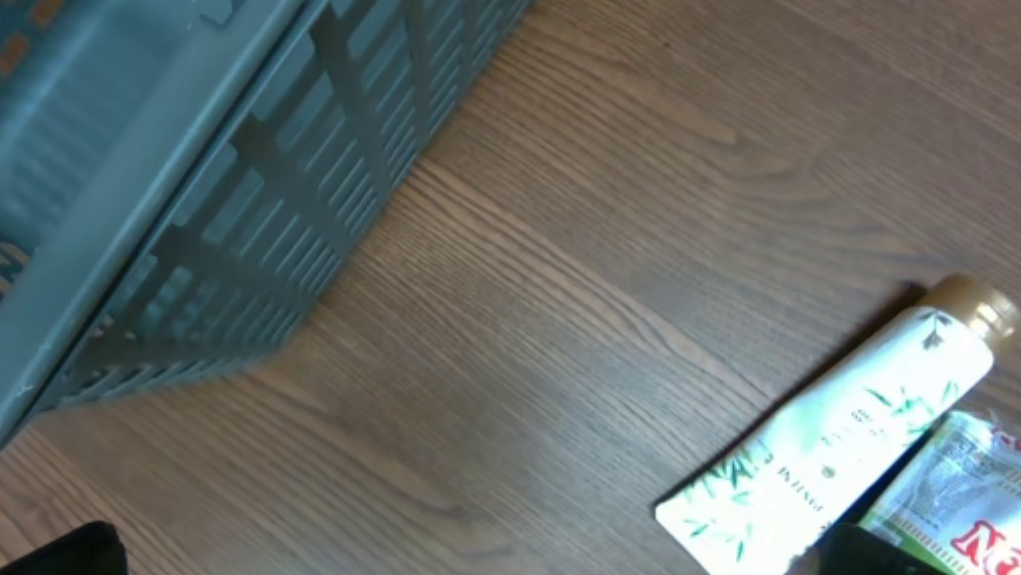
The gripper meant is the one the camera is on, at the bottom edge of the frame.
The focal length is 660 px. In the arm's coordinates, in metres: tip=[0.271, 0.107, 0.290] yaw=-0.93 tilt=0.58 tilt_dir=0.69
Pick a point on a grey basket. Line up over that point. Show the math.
Grey basket: at (29, 178)
Where the gripper would land: (473, 447)
Error right in the image ≈ -0.275 m
Error up in the image ≈ 0.160 m
Image right, in the arm's axes = (cos(yaw), sin(yaw)) = (cos(-0.93), sin(-0.93)) = (0.598, -0.802)
Image up, in the arm's axes = (-sin(yaw), cos(yaw)) = (0.802, 0.598)
Move = error right * image right + error up * image up = -0.275 * (0.598, -0.802) + 0.160 * (0.802, 0.598) = (-0.036, 0.316) m
Goal = tip + move = (0.271, 0.107) + (-0.036, 0.316) = (0.235, 0.423) m
Distance to move = sqrt((-0.036)^2 + 0.316^2) = 0.318 m
Lined up before moving (within 0.02 m)? 0.318 >= 0.02, so no
